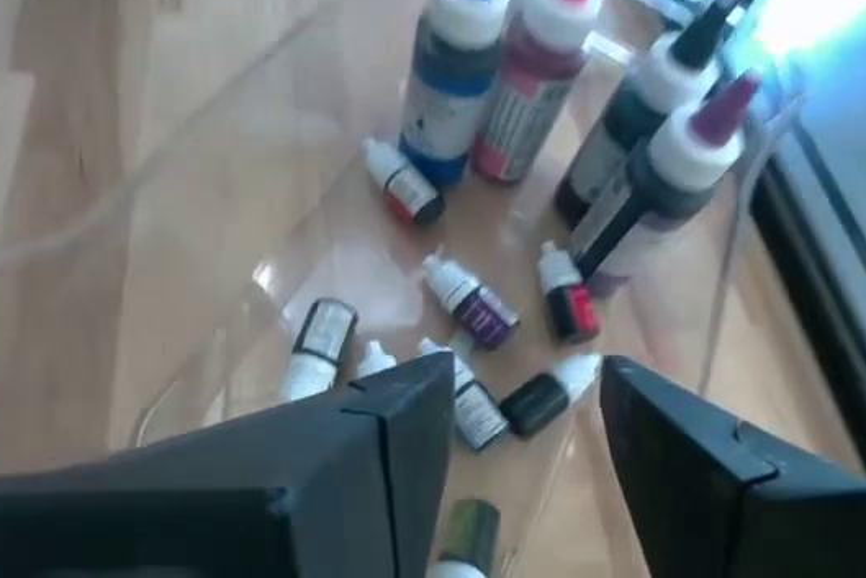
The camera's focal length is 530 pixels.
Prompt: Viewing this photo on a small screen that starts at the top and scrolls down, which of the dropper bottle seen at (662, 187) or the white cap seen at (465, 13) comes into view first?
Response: the white cap

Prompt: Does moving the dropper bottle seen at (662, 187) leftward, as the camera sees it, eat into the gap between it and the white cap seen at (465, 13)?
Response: yes

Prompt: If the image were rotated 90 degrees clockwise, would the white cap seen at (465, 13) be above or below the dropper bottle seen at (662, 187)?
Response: above

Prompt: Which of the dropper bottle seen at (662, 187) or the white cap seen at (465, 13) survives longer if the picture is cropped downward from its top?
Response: the dropper bottle

